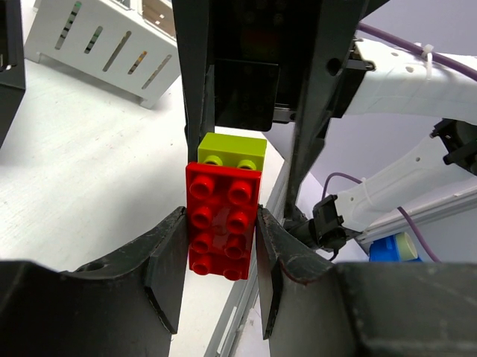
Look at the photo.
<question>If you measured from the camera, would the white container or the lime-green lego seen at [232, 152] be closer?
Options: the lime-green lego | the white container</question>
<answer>the lime-green lego</answer>
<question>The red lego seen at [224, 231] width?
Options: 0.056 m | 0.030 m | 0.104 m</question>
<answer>0.030 m</answer>
